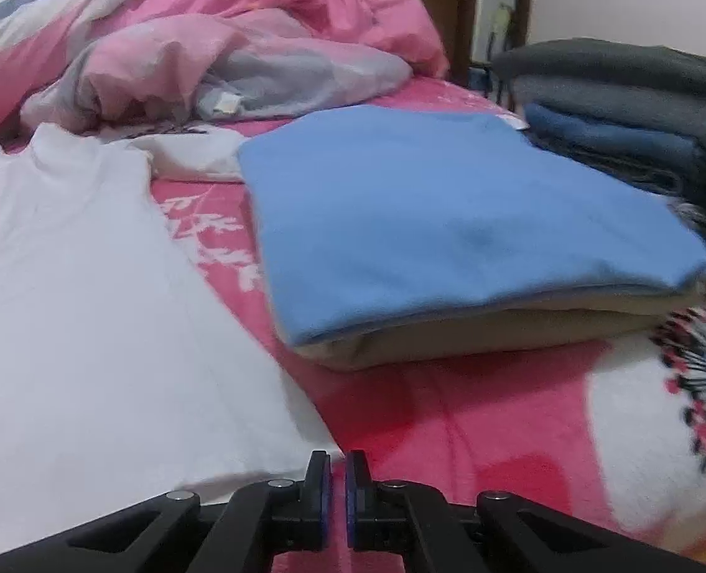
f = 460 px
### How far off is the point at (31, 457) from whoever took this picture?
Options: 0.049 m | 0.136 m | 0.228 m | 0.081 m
0.136 m

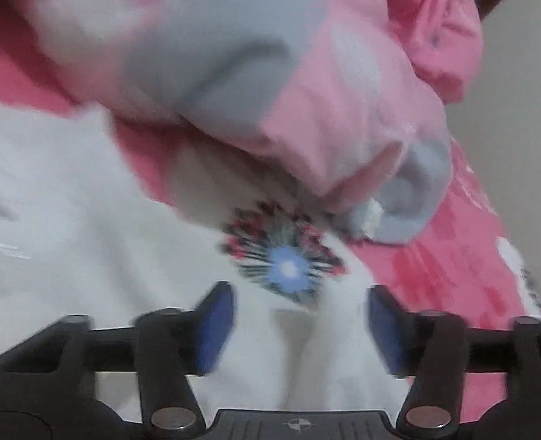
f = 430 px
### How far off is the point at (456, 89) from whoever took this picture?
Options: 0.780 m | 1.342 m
0.780 m

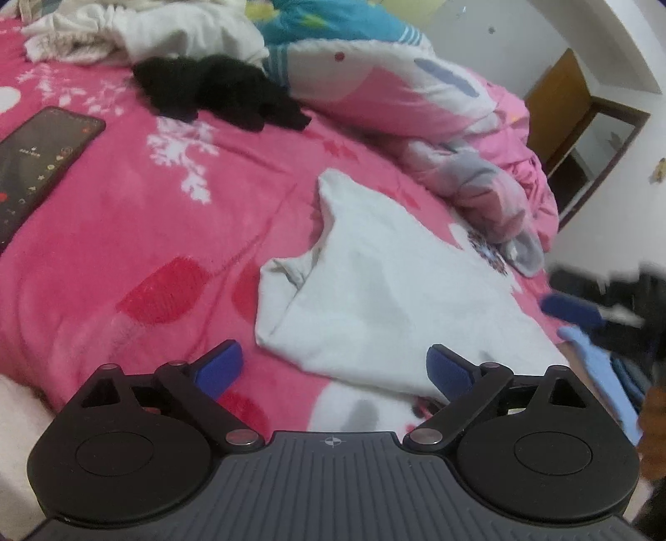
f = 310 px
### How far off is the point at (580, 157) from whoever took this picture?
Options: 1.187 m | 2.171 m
2.171 m

